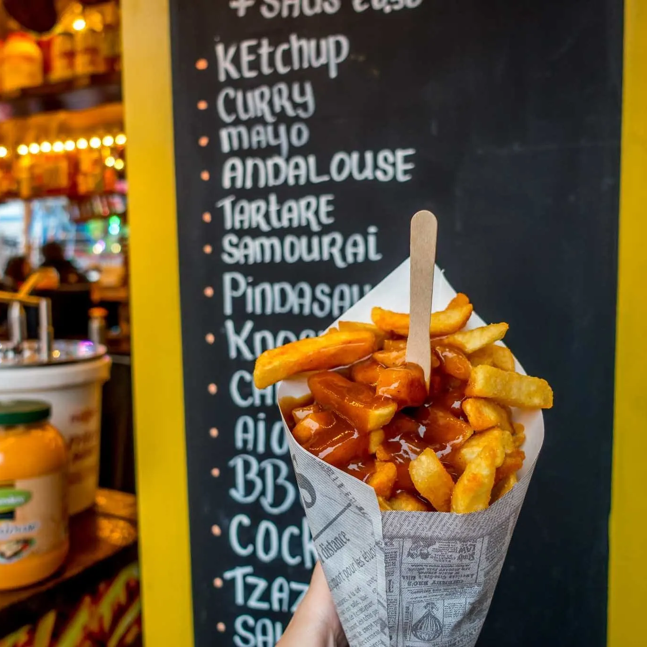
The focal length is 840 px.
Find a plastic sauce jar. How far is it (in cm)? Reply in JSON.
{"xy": [5, 496], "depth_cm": 75.5}
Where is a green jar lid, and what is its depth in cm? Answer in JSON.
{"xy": [10, 412], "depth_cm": 76.4}
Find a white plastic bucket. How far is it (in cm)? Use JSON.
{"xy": [34, 384], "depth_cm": 87.6}
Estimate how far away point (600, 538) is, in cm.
74.0
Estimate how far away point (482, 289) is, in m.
0.763
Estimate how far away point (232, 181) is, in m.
0.860
